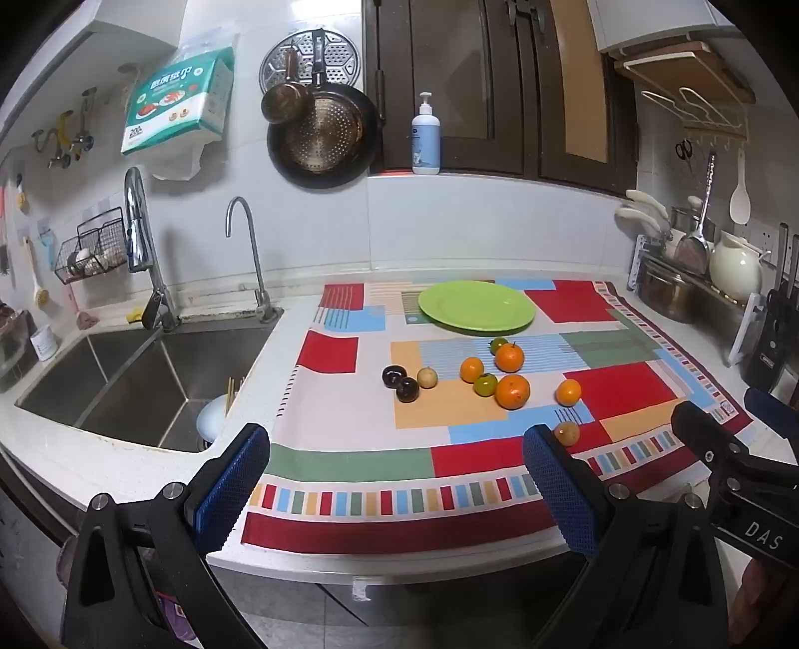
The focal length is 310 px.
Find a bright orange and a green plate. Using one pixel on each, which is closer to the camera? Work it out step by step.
Bright orange: pixel (512, 395), depth ≈ 32.6 cm
Green plate: pixel (464, 305), depth ≈ 58.1 cm
Comparison: 32.6 < 58.1
Answer: bright orange
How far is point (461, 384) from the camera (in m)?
0.385
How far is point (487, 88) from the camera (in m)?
0.519
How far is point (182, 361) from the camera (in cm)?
60.3
